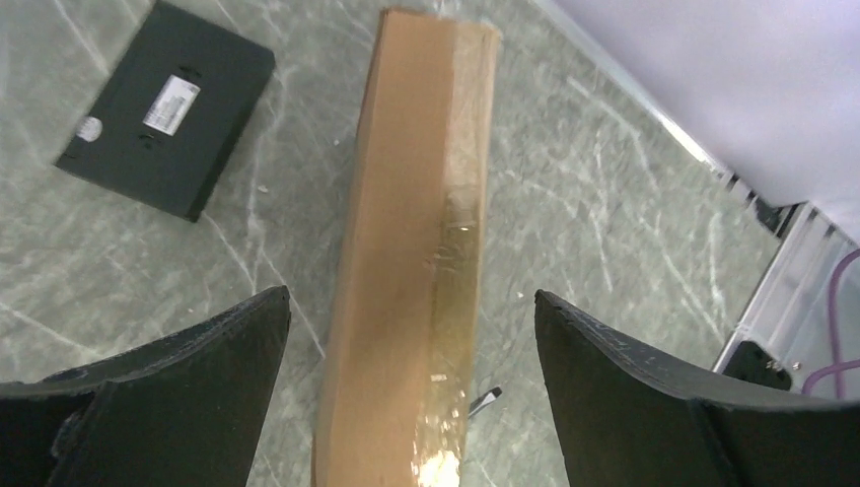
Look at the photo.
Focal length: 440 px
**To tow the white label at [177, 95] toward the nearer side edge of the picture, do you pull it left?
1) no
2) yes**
2)

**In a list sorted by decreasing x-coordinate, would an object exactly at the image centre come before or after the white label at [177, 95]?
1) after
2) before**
2)

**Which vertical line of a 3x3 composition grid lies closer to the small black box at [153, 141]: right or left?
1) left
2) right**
1)

